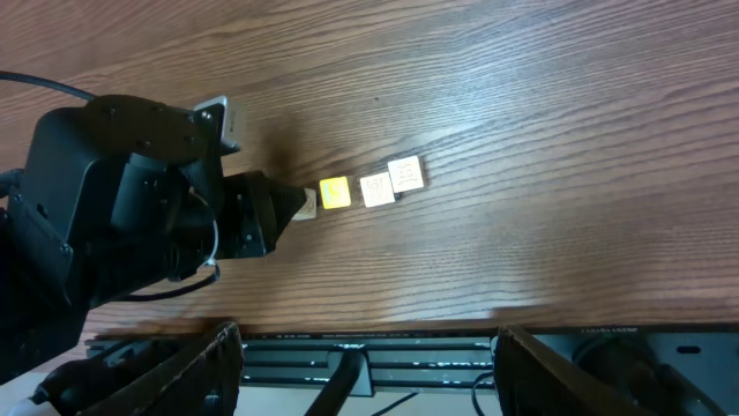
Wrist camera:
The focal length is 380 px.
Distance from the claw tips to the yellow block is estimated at 11.5 inches.
